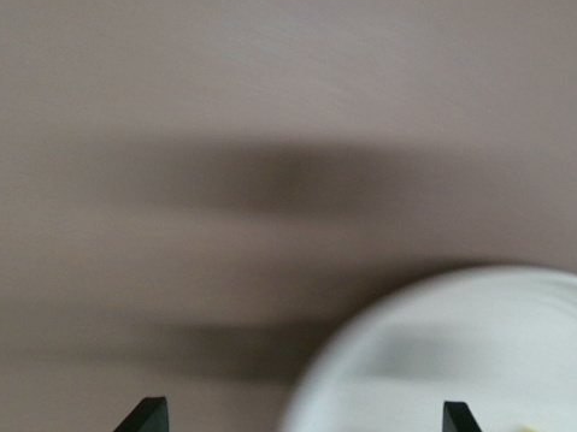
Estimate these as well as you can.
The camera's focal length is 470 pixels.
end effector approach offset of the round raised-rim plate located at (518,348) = 62 millimetres
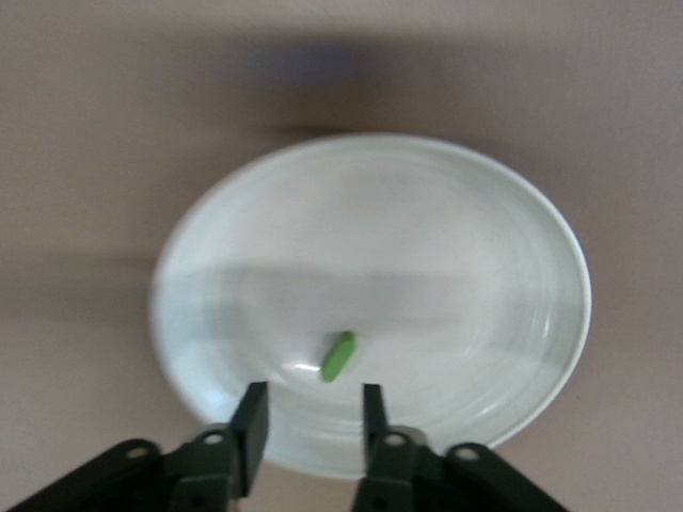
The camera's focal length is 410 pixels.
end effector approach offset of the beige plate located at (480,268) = 34 millimetres
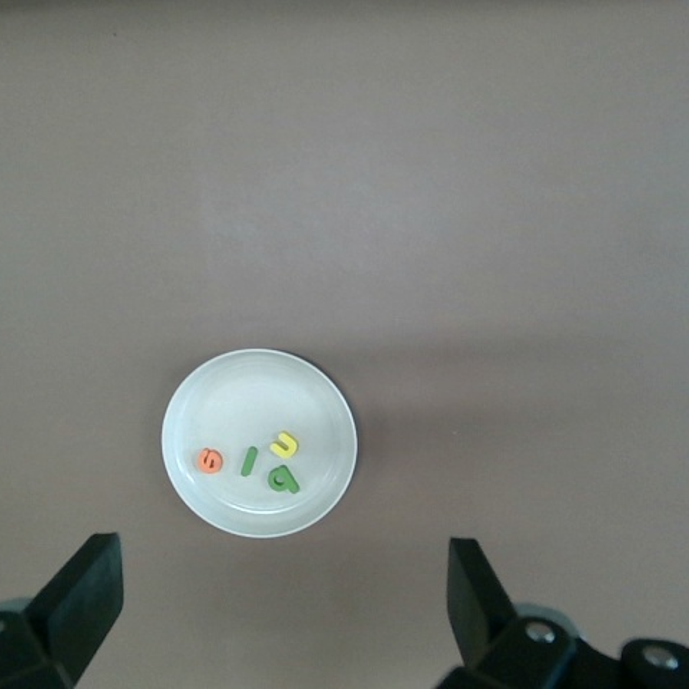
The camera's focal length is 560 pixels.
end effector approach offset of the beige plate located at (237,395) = 414 millimetres
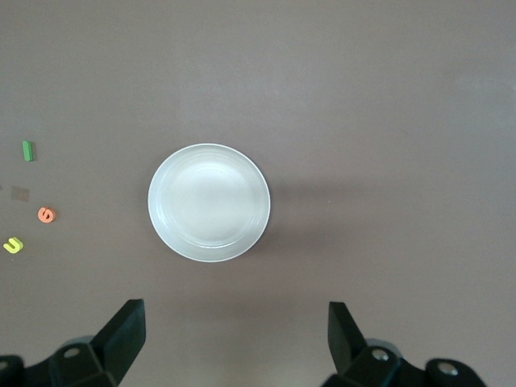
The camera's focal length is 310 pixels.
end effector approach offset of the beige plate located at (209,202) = 368 millimetres
